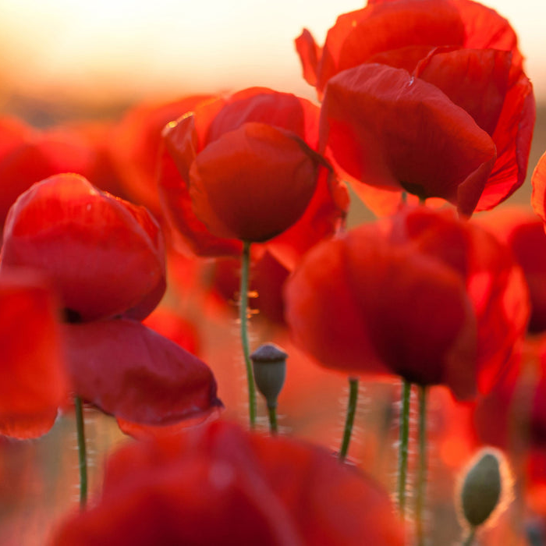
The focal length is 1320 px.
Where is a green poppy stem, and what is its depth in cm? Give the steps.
Location: (244, 330)
Edge pixels: (242, 242), (252, 428)
Size in the image = √((252 − 242)² + (428 − 242)²) = 186 px
Physical size ≈ 4.7 cm
Distance from the camera = focal length × physical size / size in the image = 1320 × 4.7 / 186 = 33.4 cm
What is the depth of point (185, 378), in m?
0.309
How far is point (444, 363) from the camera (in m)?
0.296
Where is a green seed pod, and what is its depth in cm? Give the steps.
Location: (483, 488)
Edge pixels: (472, 528), (495, 449)
Size in the image = √((495 − 472)² + (528 − 449)²) = 82 px
Physical size ≈ 2.1 cm
Distance from the camera = focal length × physical size / size in the image = 1320 × 2.1 / 82 = 33.8 cm
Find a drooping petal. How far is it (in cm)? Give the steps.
Location: (138, 374)
Edge pixels: (65, 345), (221, 406)
Size in the image = √((221 − 65)² + (406 − 345)²) = 168 px
Physical size ≈ 3.8 cm
Distance from the camera = focal length × physical size / size in the image = 1320 × 3.8 / 168 = 29.9 cm
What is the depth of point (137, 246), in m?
0.294
